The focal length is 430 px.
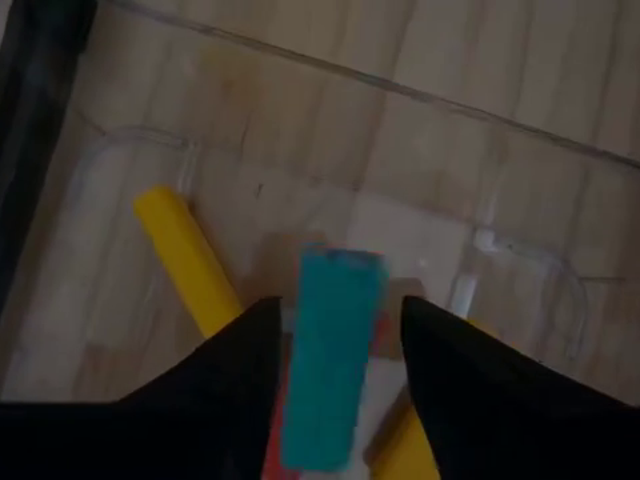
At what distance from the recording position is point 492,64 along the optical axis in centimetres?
18.8

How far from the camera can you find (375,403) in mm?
180

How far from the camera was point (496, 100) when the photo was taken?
0.188 m

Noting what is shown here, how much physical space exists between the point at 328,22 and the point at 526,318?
152 millimetres

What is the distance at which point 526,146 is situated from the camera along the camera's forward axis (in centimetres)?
18.8

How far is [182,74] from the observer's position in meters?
0.181

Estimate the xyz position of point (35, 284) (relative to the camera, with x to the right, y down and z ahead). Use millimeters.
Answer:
(-118, 19, 174)

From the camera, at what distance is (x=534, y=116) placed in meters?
0.188

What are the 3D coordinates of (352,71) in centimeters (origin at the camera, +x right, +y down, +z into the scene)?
(1.4, -7.2, 18.5)

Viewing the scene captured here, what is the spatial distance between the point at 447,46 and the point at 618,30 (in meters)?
0.076

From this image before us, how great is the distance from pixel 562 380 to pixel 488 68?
6.25 inches

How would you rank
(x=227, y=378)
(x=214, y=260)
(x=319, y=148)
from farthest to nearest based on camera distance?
(x=319, y=148) → (x=214, y=260) → (x=227, y=378)

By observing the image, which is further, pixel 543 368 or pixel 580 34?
pixel 580 34

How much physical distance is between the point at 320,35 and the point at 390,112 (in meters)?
0.045

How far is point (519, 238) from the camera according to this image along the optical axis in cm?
18.6

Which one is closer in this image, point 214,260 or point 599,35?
point 214,260

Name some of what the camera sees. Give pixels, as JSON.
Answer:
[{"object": "cyan block", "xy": [328, 359]}]

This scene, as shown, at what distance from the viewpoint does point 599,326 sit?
186mm
